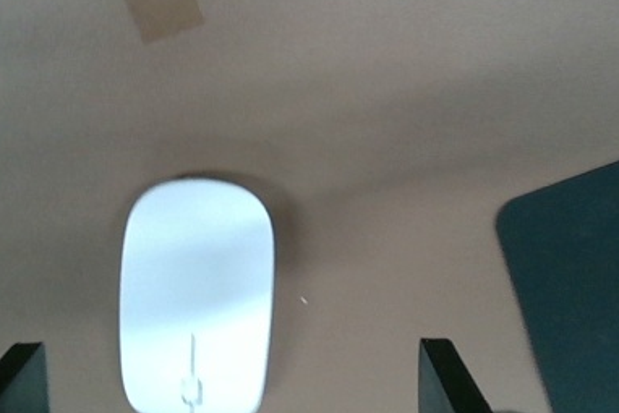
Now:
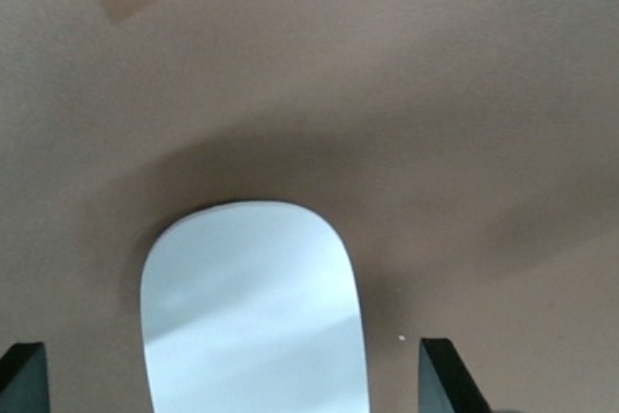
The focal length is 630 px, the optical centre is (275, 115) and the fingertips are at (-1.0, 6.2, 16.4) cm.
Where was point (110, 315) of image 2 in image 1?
[101, 240]
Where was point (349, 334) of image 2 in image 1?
[263, 284]
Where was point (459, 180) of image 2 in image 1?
[361, 193]
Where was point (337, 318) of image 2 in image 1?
[257, 270]
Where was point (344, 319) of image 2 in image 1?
[262, 274]
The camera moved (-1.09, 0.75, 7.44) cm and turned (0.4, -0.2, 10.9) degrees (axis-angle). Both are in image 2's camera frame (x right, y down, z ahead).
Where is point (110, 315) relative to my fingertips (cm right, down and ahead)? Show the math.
Match in image 1: (101, 240)
Lens distortion: small
With the camera's turn undone = (101, 240) rotated by (-0.4, 0.2, -10.9) degrees = (130, 275)
Disparity in y = 275 - 315 = -40 px
Pixels from centre = 275 - 115 = 160 px
Depth = (focal length * move down - pixels from centre * move ahead) / disparity = (630 * 0.75 - 160 * 7.44) / (-40) = (472.5 - 1190.4) / (-40) = -717.9 / (-40) = 17.9 cm
Right of the camera = (x - centre x) * depth / focal length = (110 - 275) * 17.9 / 630 = -4.7 cm
Down from the camera = (y - centre y) * depth / focal length = (315 - 115) * 17.9 / 630 = 5.7 cm
From the fingertips = (right, down, depth) - fingertips = (-4.7, 5.7, 17.9) - (-1.0, 6.2, 16.4) = (-3.7, -0.5, 1.5) cm
Would closing now pinch that exact spot? no
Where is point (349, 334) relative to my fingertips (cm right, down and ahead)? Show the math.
Match in image 1: (263, 284)
Lens distortion: small
With the camera's turn undone = (263, 284) rotated by (-0.4, 0.2, -10.9) degrees = (298, 288)
Disparity in x = 298 - 349 = -51 px
Pixels from centre = 298 - 275 = 23 px
Depth = (focal length * move right - pixels from centre * move ahead) / disparity = (630 * (-1.09) - 23 * 7.44) / (-51) = (-686.7 - 171.12) / (-51) = -857.82 / (-51) = 16.8 cm
Right of the camera = (x - centre x) * depth / focal length = (349 - 275) * 16.8 / 630 = 2.0 cm
Down from the camera = (y - centre y) * depth / focal length = (334 - 115) * 16.8 / 630 = 5.8 cm
From the fingertips = (right, down, depth) - fingertips = (2.0, 5.8, 16.8) - (-1.0, 6.2, 16.4) = (3.0, -0.4, 0.4) cm
Would closing now pinch that exact spot? maybe
